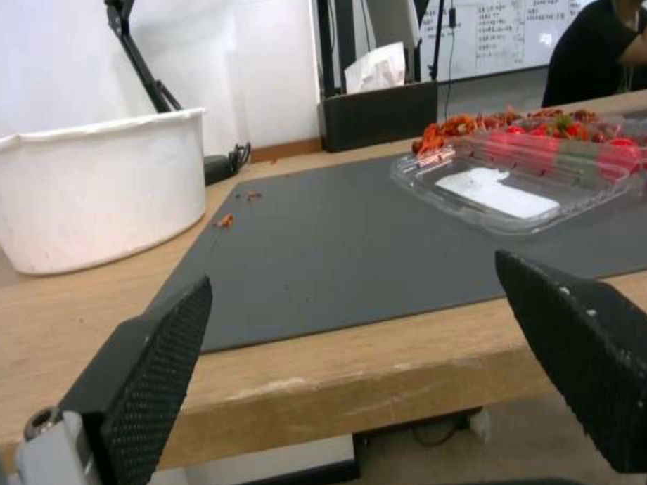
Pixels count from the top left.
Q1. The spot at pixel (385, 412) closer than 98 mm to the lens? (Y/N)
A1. N

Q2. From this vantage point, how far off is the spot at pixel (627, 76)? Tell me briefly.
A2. Somewhere near 1534 mm.

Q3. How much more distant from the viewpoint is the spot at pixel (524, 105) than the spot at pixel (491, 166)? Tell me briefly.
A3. 2370 mm.

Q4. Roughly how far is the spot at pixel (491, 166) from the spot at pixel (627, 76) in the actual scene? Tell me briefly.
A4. About 1766 mm, straight-line.

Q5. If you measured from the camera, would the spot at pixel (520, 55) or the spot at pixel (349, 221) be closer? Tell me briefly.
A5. The spot at pixel (349, 221) is nearer the lens.

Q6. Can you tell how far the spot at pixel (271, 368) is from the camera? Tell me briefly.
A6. It's roughly 156 mm from the lens.

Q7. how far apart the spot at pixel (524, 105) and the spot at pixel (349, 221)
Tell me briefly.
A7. ~2996 mm

